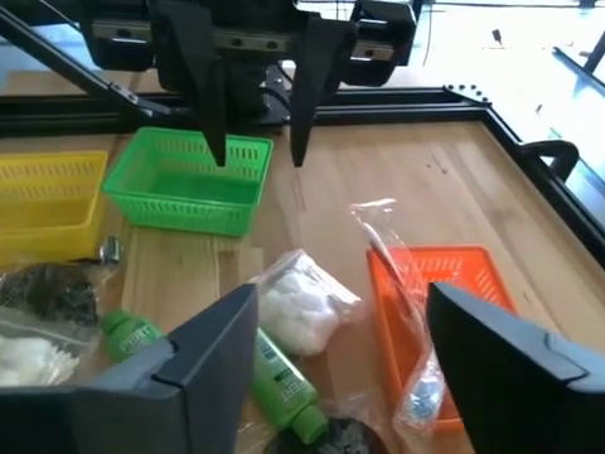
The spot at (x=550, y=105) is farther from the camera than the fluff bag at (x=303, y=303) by 82.1 inches.
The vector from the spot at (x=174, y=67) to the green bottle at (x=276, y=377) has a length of 8.6 inches.
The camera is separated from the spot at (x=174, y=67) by 8.8 inches.
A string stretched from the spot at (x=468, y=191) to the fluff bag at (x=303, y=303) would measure 11.2 inches.
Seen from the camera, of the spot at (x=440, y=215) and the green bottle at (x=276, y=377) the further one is the spot at (x=440, y=215).
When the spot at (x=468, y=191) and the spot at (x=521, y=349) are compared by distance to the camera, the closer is the spot at (x=521, y=349).
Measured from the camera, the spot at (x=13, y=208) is 17.0 inches away.
